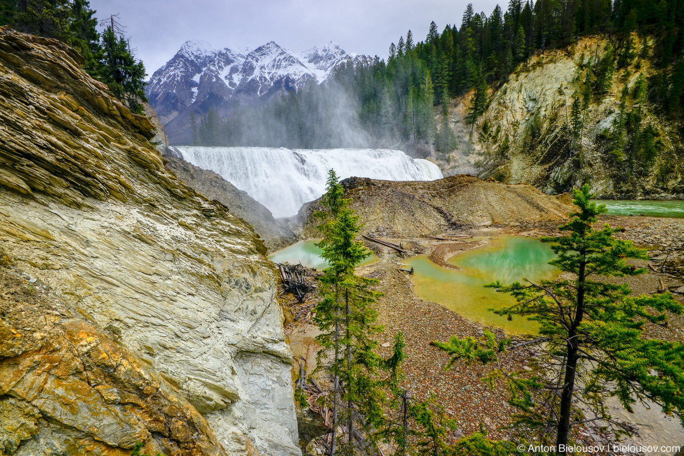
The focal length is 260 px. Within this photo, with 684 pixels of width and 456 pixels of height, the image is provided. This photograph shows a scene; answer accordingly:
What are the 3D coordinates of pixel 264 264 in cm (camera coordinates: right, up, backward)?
(-217, -103, -715)

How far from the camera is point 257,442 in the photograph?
4.72 metres

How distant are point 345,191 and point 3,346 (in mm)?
29209

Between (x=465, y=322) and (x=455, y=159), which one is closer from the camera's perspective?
(x=465, y=322)

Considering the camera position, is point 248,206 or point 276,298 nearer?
point 276,298

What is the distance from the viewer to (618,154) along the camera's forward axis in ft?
117

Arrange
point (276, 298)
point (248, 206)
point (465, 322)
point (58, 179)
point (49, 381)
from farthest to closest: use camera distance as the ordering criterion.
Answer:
point (248, 206) > point (465, 322) > point (276, 298) > point (58, 179) > point (49, 381)

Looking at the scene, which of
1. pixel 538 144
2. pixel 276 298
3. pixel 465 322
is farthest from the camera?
pixel 538 144

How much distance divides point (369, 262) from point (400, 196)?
12.8 m

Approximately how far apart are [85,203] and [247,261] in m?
3.21

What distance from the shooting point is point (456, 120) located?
5512 centimetres

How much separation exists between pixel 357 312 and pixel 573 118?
52145mm

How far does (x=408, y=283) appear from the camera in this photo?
53.7 feet

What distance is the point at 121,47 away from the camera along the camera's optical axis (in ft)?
53.3

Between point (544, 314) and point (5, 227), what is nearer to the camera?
point (5, 227)

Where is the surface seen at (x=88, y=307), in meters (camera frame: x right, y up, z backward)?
(-3.39, -1.06, -3.42)

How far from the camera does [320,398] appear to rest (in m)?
6.86

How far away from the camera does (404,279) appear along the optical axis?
16.9 m

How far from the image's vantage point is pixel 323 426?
6.68 meters

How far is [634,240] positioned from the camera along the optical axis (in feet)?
66.1

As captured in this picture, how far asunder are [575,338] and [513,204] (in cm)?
3250

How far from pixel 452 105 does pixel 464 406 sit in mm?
64410

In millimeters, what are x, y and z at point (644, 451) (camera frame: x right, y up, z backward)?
(7242, -5345, -6129)
